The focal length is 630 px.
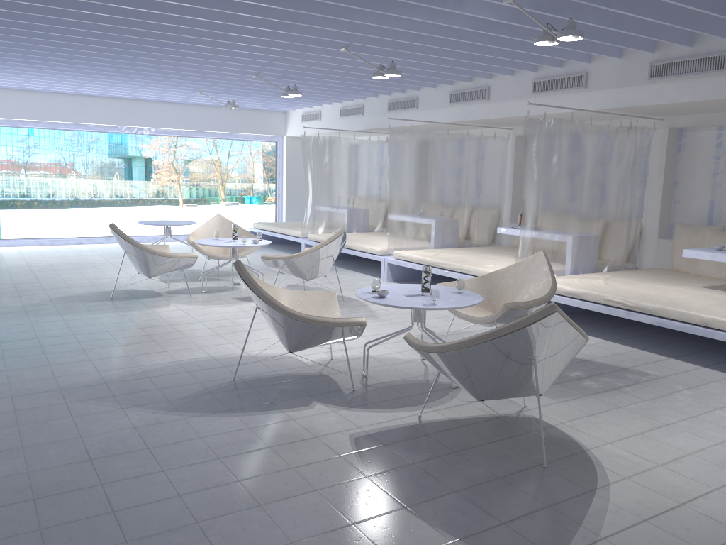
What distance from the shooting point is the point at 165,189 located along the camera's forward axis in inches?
506

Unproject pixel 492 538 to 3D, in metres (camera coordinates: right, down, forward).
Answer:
(0.47, 0.97, 2.28)

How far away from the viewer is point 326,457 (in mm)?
2906

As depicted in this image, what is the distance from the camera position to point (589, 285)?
5.43m

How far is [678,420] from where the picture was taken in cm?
348

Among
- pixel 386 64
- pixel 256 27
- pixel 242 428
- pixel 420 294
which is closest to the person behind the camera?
pixel 242 428

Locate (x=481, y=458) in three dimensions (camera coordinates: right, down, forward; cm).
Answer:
(56, 87, 294)

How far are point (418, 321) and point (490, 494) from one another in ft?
5.30

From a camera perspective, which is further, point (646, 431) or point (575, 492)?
point (646, 431)

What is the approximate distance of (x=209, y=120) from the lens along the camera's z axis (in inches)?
447

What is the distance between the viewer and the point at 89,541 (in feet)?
7.20

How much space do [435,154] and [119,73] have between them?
407 centimetres

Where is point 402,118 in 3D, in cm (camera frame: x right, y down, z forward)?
(56, -220, 897)

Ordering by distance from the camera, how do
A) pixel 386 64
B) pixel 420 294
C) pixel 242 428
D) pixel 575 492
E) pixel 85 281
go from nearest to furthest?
pixel 575 492 < pixel 242 428 < pixel 420 294 < pixel 386 64 < pixel 85 281

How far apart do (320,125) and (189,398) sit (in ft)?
26.6

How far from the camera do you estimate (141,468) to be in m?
2.74

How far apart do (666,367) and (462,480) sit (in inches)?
97.5

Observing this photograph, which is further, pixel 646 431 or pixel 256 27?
pixel 256 27

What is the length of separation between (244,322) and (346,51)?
2740 mm

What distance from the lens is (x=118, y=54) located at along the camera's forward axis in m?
6.54

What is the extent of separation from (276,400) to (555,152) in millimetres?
3713

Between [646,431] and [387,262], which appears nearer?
[646,431]

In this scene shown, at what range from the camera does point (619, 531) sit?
2.36m
